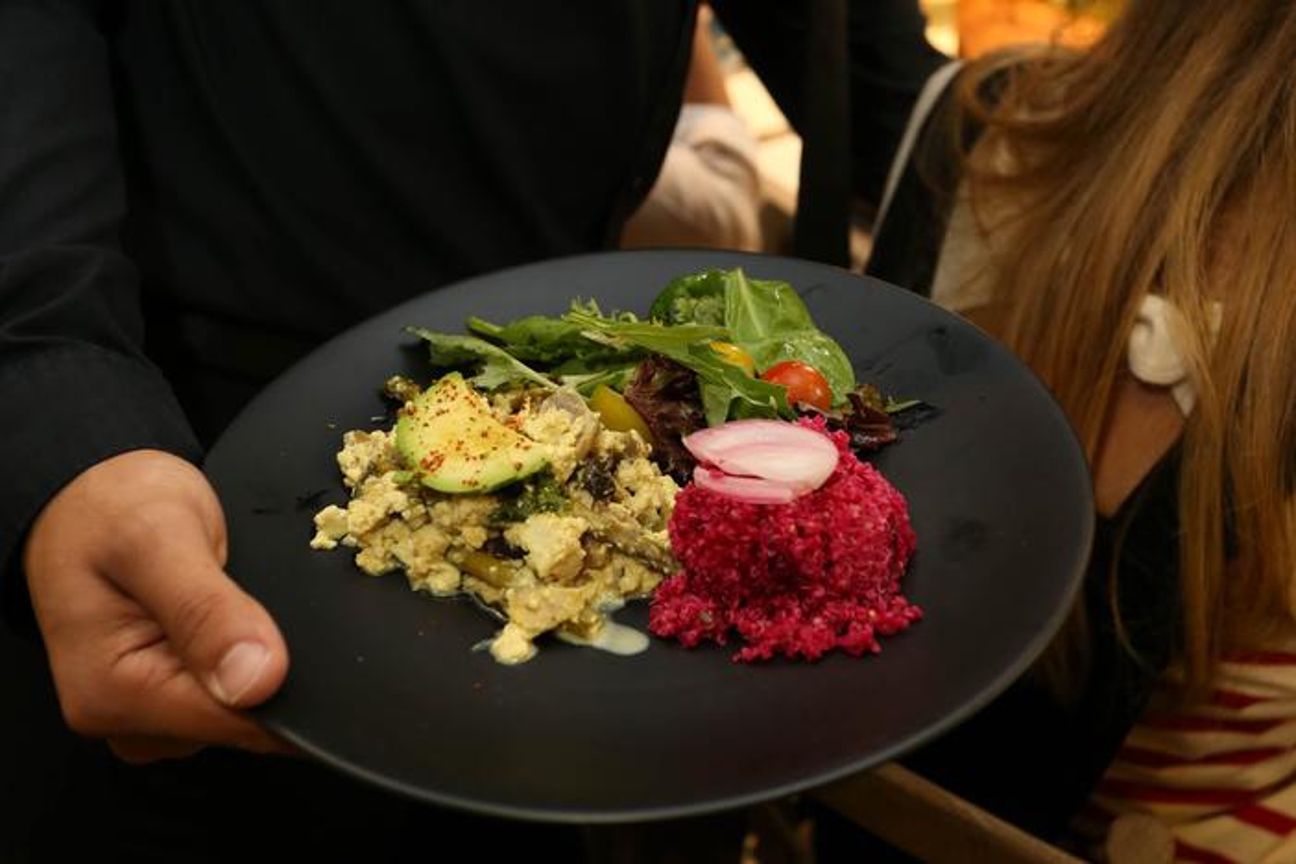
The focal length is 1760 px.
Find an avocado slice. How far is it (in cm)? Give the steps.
Position in the image: (462, 442)
Opposite edges: (401, 414), (534, 471)
Apparent span = √((534 - 401)² + (471 - 414)²) = 145 px
Actual span ≈ 4.8 cm
Distance = focal length · actual span / apparent span = 1760 · 4.8 / 145 = 58.3 cm
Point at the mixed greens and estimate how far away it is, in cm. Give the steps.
Position in the image: (678, 362)
Opposite edges: (408, 329), (911, 403)
Apparent span = √((911 - 408)² + (403 - 329)²) = 508 px
Actual span ≈ 18.1 cm
Distance = focal length · actual span / apparent span = 1760 · 18.1 / 508 = 62.7 cm
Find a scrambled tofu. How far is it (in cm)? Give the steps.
Position in the image: (517, 527)
Opposite edges: (314, 519), (665, 534)
Apparent span = √((665 - 314)² + (534 - 519)²) = 351 px
Actual span ≈ 11.4 cm
Distance = focal length · actual span / apparent span = 1760 · 11.4 / 351 = 57.2 cm
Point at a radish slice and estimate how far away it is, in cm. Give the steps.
Position in the image: (767, 453)
Opposite edges: (684, 440), (835, 462)
Apparent span = √((835 - 684)² + (462 - 440)²) = 153 px
Actual span ≈ 4.8 cm
Distance = focal length · actual span / apparent span = 1760 · 4.8 / 153 = 55.2 cm
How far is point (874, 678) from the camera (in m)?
0.51
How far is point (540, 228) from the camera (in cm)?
78.6
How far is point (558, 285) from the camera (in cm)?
67.9
